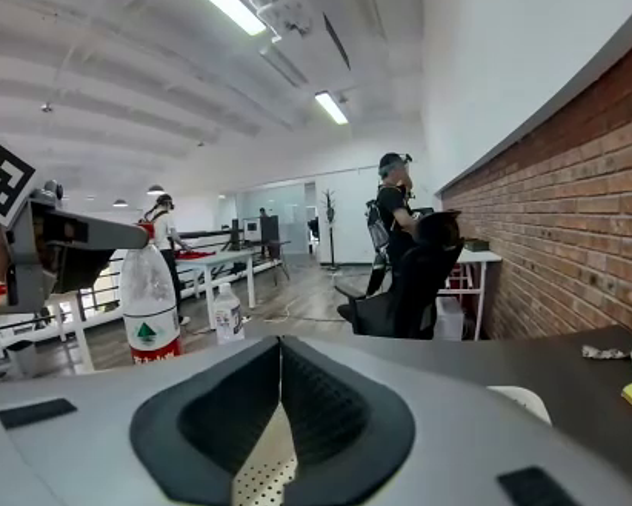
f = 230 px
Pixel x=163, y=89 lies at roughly 2.85 m from the camera.
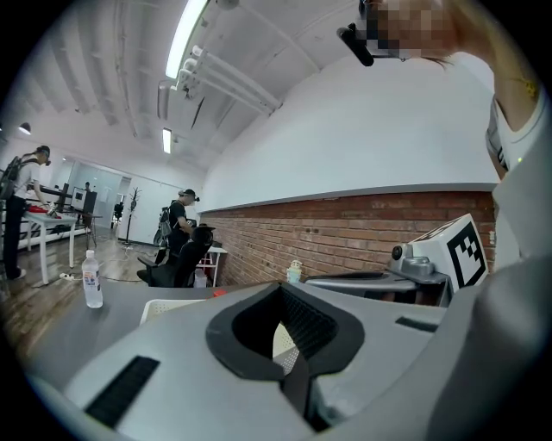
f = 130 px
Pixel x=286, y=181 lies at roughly 1.05 m from the camera.
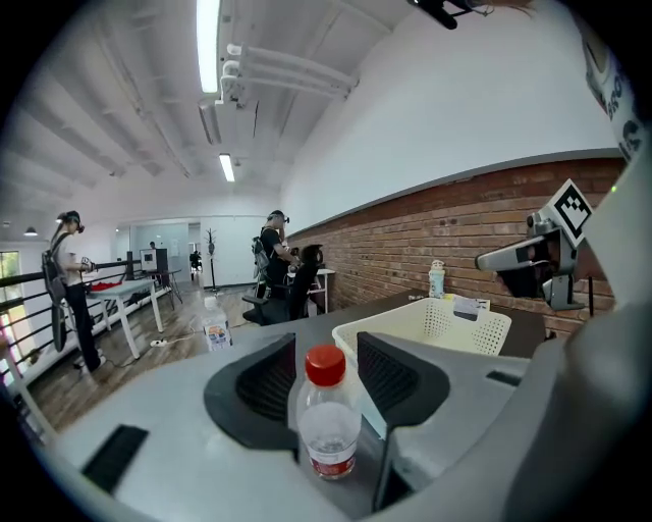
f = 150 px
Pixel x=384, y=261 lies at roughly 1.27 m from the camera.
